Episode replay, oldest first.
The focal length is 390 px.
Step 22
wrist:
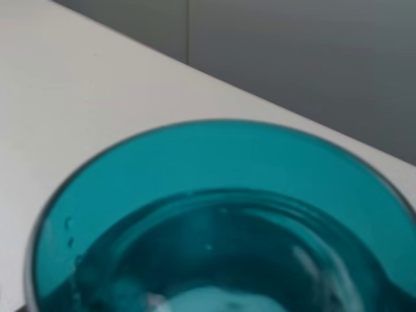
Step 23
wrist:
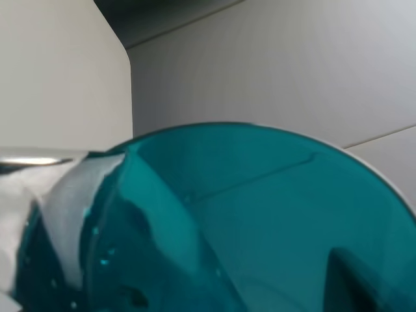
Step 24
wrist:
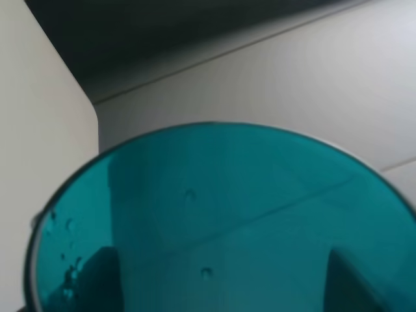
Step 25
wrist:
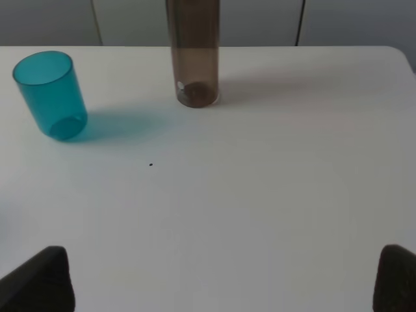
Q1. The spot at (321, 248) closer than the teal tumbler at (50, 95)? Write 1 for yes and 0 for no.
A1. 1

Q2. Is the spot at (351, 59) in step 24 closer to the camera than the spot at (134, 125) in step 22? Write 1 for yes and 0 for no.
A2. 0

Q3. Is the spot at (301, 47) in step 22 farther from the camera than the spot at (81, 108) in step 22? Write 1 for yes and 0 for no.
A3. 1

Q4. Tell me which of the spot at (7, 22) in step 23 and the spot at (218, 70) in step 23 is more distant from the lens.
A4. spot at (218, 70) in step 23

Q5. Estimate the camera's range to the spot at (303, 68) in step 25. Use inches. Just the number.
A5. 25.0

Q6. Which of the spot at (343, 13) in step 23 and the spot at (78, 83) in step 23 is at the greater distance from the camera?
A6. spot at (343, 13) in step 23

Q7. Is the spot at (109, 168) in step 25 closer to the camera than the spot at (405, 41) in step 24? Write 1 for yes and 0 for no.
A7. 1

